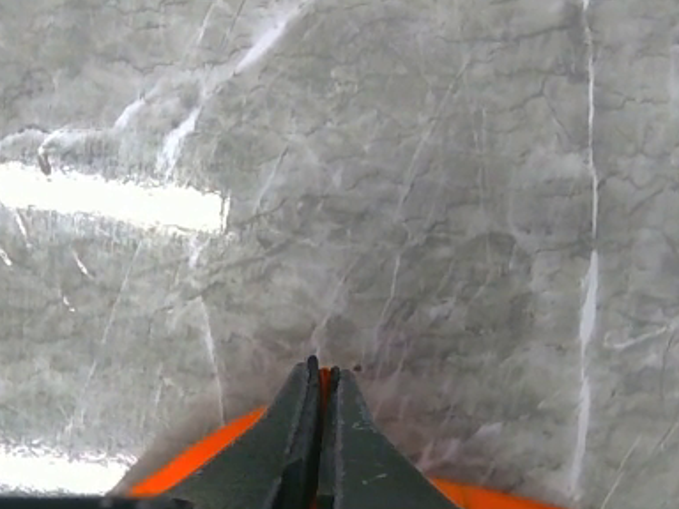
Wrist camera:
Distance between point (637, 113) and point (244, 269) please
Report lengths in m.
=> 0.137
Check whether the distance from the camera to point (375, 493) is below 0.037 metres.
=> no
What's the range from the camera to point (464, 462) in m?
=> 0.228
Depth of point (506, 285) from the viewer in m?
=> 0.226
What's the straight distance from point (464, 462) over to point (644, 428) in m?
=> 0.065
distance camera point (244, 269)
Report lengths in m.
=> 0.218
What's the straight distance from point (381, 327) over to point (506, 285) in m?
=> 0.044
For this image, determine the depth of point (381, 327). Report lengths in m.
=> 0.223
